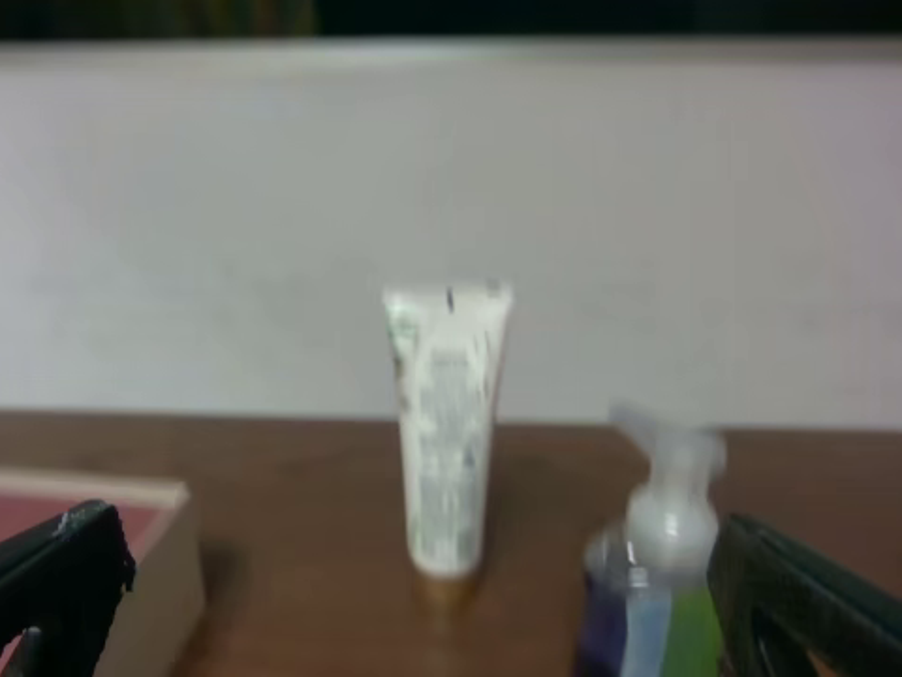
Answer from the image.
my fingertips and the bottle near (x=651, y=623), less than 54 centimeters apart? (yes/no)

yes

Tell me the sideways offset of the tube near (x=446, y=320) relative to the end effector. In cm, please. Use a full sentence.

With respect to the gripper tips, the lateral displacement of the tube near (x=446, y=320) is 2.0 centimeters to the right.

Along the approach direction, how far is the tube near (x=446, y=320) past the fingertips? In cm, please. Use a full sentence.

The forward offset of the tube near (x=446, y=320) from the gripper's fingertips along the tool axis is 25.6 centimeters.

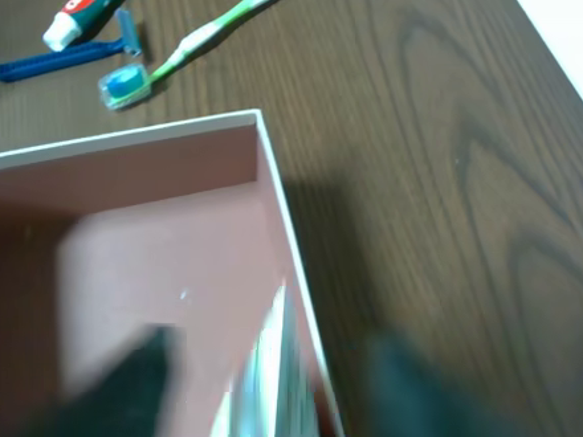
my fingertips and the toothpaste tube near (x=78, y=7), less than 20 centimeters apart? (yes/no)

no

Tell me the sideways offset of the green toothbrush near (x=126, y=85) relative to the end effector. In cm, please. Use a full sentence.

With respect to the gripper tips, the lateral displacement of the green toothbrush near (x=126, y=85) is 10.5 centimeters to the left.

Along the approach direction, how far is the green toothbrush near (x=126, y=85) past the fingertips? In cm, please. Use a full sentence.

The forward offset of the green toothbrush near (x=126, y=85) from the gripper's fingertips along the tool axis is 25.0 centimeters.

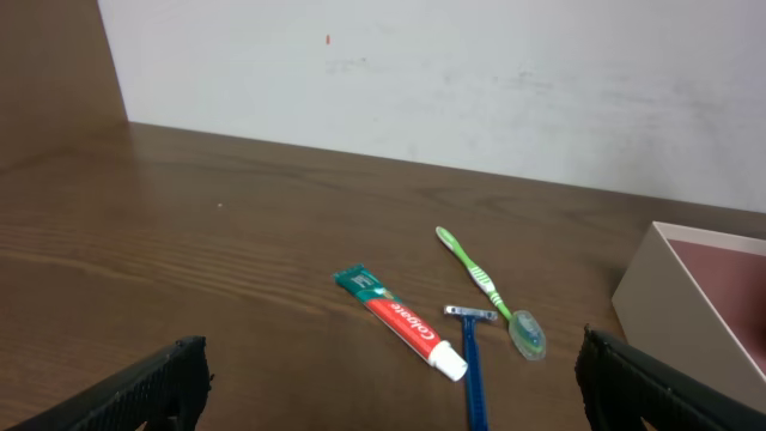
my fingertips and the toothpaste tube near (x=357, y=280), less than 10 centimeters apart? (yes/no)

no

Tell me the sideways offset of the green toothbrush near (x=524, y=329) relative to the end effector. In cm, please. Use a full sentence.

With respect to the gripper tips, the lateral displacement of the green toothbrush near (x=524, y=329) is 11.2 centimeters to the right.

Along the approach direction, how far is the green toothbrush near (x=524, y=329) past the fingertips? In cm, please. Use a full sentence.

The forward offset of the green toothbrush near (x=524, y=329) from the gripper's fingertips along the tool axis is 17.1 centimeters.

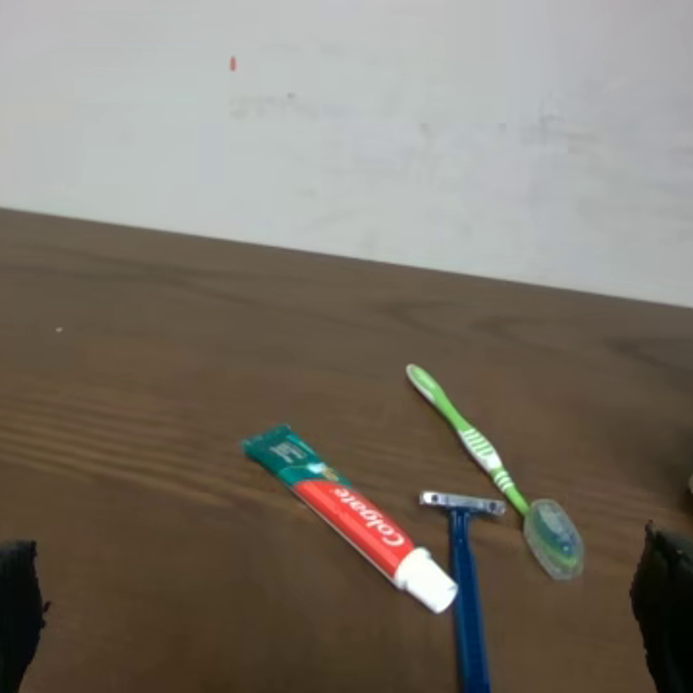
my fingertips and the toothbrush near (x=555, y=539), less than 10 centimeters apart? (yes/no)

no

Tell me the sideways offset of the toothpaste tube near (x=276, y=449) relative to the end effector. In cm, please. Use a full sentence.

With respect to the gripper tips, the lateral displacement of the toothpaste tube near (x=276, y=449) is 2.9 centimeters to the left.

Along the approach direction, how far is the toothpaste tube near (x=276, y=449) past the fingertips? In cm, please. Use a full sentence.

The forward offset of the toothpaste tube near (x=276, y=449) from the gripper's fingertips along the tool axis is 22.1 centimeters.

